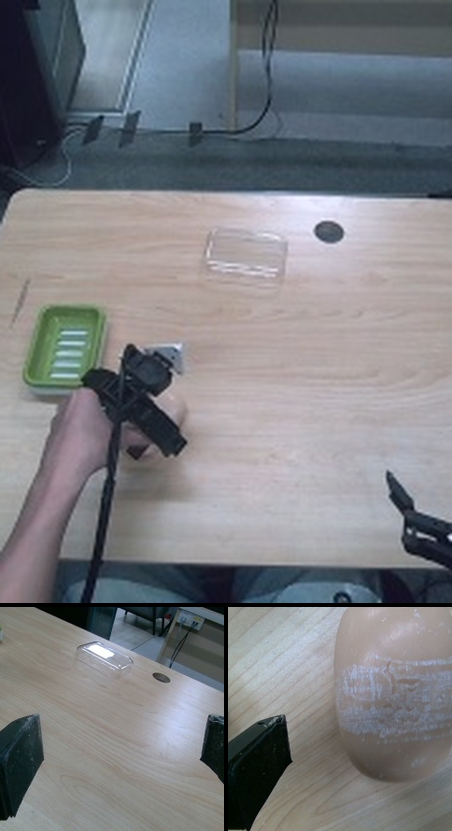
Where along the depth axis is the surface at [401, 708], counting from the camera?
Approx. 8.1 centimeters
Where along the depth axis is the surface at [446, 656], counting from the camera?
Approx. 7.6 centimeters
Where along the depth axis is the surface at [363, 754], counting from the camera?
Approx. 9.2 centimeters
Where along the depth axis is the surface at [301, 636], counting from the camera?
Approx. 10.7 centimeters
Where along the depth axis is the surface at [350, 754], counting from the camera?
Approx. 9.5 centimeters
Where along the depth axis is the surface at [307, 673], counting from the camera?
Approx. 11.2 centimeters
Judge whether the surface at [299, 739] lies more than 30 centimeters away from the camera.
No
Give an estimate of the distance between the surface at [446, 656] and the surface at [401, 708].
Approx. 2.8 centimeters
